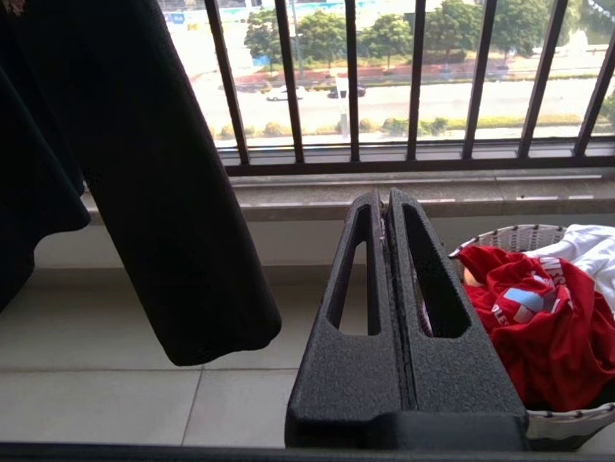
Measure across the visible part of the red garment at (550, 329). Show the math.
True span ≈ 23.9 cm
Endpoints: (498, 248), (594, 397)
Span in pixels = √((594 - 498)² + (397 - 248)²) = 177 px
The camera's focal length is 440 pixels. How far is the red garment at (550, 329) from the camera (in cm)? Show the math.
Depth = focal length × true span / span in pixels = 440 × 23.9 / 177 = 59.4 cm
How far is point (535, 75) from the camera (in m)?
0.885
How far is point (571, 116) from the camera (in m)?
0.977
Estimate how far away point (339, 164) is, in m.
0.996
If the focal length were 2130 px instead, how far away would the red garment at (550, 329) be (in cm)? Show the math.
Depth = focal length × true span / span in pixels = 2130 × 23.9 / 177 = 287.6 cm
